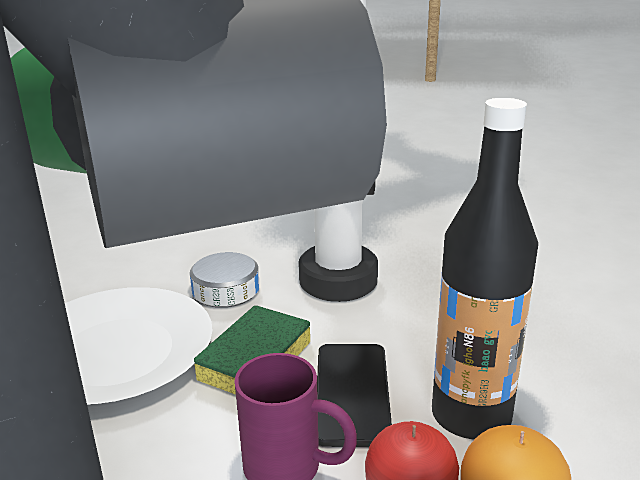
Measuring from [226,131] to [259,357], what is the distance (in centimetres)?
36.7

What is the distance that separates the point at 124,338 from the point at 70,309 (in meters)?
0.085

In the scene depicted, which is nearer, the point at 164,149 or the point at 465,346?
the point at 164,149

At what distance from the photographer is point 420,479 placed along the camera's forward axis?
499 mm

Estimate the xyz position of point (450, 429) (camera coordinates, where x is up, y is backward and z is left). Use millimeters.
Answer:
(-174, -617, -120)

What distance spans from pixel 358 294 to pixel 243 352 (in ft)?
0.617

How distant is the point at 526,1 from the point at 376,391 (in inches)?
108.47

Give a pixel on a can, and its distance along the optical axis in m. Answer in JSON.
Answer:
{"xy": [224, 279], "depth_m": 0.804}

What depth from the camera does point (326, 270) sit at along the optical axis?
0.819 m

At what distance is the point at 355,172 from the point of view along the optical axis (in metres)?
0.262

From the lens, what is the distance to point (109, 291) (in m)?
0.814

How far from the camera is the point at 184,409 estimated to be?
2.144 feet

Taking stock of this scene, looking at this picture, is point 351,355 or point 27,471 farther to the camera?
point 351,355

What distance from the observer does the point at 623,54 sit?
2003 mm

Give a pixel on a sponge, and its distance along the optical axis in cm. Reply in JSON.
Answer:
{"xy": [250, 344], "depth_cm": 69.8}

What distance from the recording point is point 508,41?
220.5cm

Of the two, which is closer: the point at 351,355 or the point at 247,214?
the point at 247,214

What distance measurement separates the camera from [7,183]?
8.17 inches

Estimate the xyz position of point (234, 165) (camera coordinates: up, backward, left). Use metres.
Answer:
(0.026, -0.238, 0.030)
